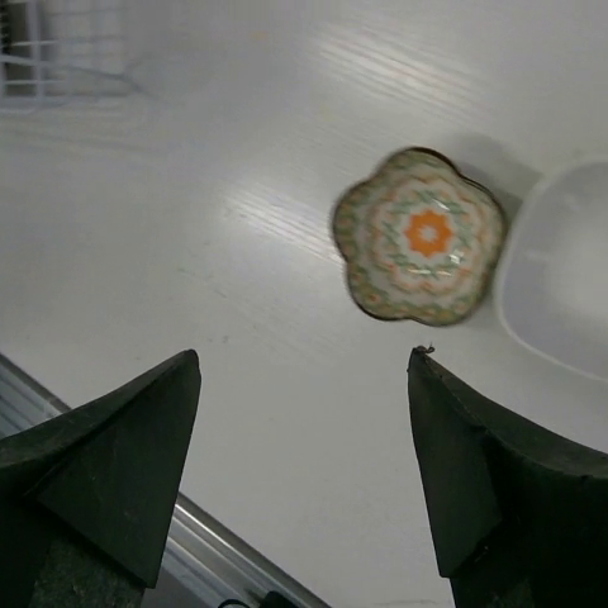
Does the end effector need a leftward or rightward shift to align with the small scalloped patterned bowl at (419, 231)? right
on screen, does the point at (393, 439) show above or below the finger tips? below
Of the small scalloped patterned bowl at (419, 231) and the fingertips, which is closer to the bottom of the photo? the fingertips
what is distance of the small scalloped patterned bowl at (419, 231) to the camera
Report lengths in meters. 0.308 m
